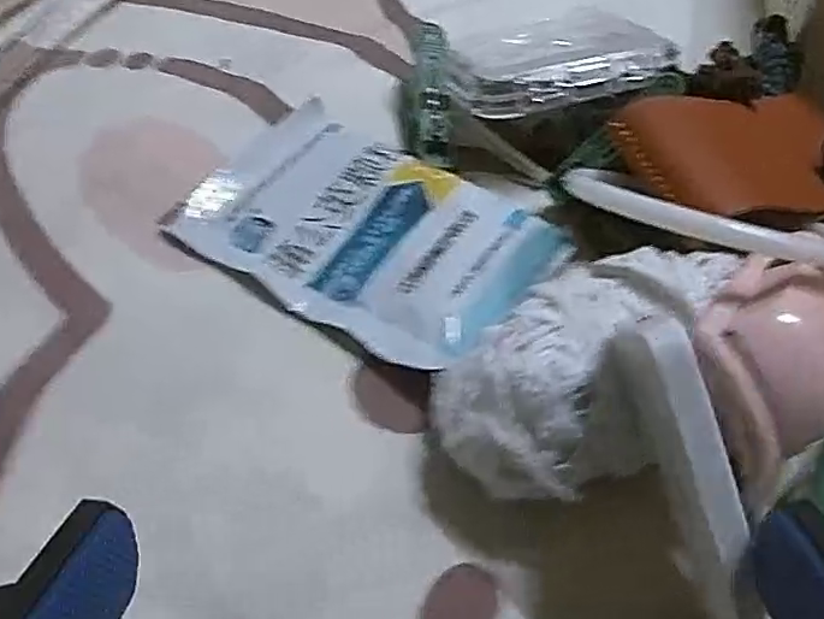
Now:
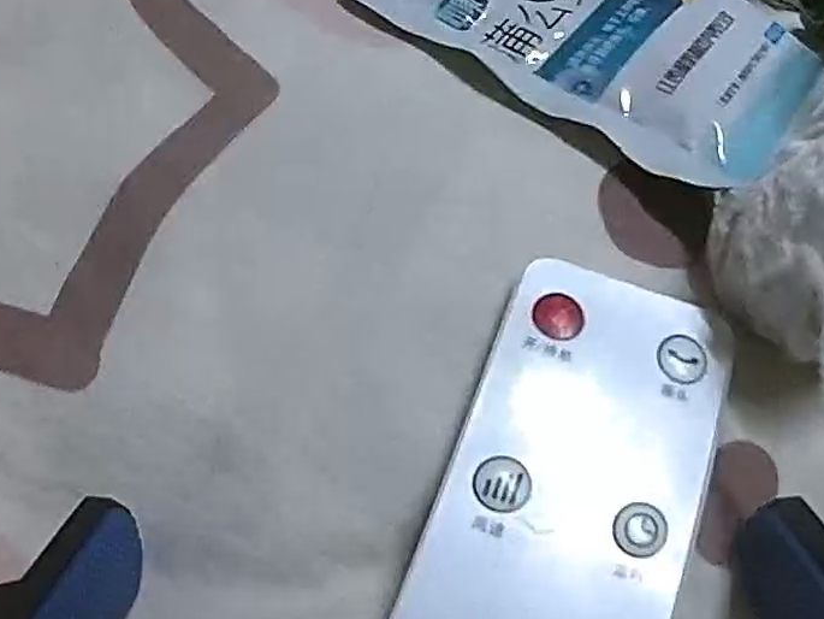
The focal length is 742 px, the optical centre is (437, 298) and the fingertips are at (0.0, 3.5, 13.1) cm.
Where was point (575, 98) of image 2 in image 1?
[336, 304]
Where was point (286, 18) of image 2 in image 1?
[117, 250]
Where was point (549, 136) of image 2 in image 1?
[314, 337]
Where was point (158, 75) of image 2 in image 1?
[22, 300]
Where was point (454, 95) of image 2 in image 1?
[241, 310]
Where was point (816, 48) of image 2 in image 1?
[559, 224]
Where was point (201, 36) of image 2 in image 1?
[54, 268]
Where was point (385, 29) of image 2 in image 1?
[190, 256]
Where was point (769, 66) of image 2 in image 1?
[506, 252]
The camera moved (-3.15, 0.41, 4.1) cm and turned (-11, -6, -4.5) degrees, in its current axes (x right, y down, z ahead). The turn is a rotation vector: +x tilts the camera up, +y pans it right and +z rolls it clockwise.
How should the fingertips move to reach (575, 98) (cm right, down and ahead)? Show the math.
Same point in image 1: (336, 304)
Lens distortion: small
Without the rotation = (336, 304) rotated by (11, 6, 4.5) degrees = (419, 156)
Shift in x = 419 - 575 = -156 px
Pixels from centre = 419 - 437 = -18 px
Depth = (focal length * move right - pixels from centre * move ahead) / shift = (742 * (-3.15) - (-18) * 4.1) / (-156) = (-2337.3 - (-73.8)) / (-156) = -2263.5 / (-156) = 14.5 cm
Right of the camera ~ 2.8 cm
Down from the camera ~ -4.1 cm
From the fingertips = (right, down, depth) - fingertips = (2.8, -4.1, 14.5) - (0.0, 3.5, 13.1) = (2.8, -7.6, 1.4) cm
Between the fingers? no
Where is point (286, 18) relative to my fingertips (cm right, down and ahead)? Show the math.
Same point in image 1: (117, 250)
Lens distortion: too large to triangulate
Depth ~ 14.5 cm
Right of the camera ~ -3.2 cm
Down from the camera ~ -5.8 cm
From the fingertips = (right, down, depth) - fingertips = (-3.2, -5.8, 14.5) - (0.0, 3.5, 13.1) = (-3.2, -9.3, 1.4) cm
Between the fingers? no
